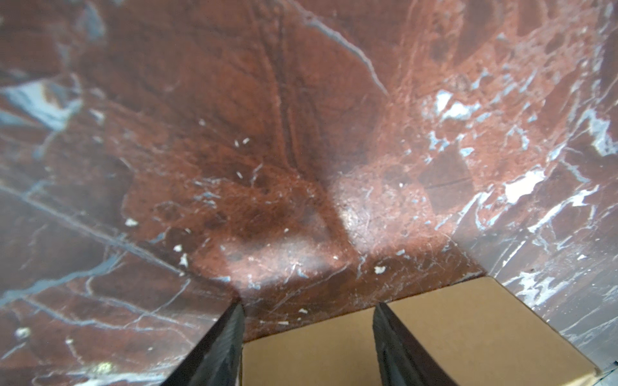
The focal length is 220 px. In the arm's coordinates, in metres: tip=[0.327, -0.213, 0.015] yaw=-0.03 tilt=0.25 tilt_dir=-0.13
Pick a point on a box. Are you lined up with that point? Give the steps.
Box: at (488, 341)
Spot straight below the gripper: (301, 297)
Error right in the picture ≈ 0.084 m
Error up in the picture ≈ -0.017 m
Picture right, in the arm's axes = (cos(yaw), sin(yaw)) = (cos(-0.03), sin(-0.03)) = (1.000, -0.030)
Picture up, in the arm's axes = (-sin(yaw), cos(yaw)) = (0.030, 1.000)
Move = error right × picture right + error up × picture up = 0.084 × (1.000, -0.030) + (-0.017) × (0.030, 1.000) = (0.083, -0.020) m
Goal = tip + move = (0.327, -0.213) + (0.083, -0.020) = (0.410, -0.233) m
Distance to move = √(0.083² + (-0.020)²) = 0.085 m
Lined up (within 0.02 m)? 0.085 ≥ 0.02, so no
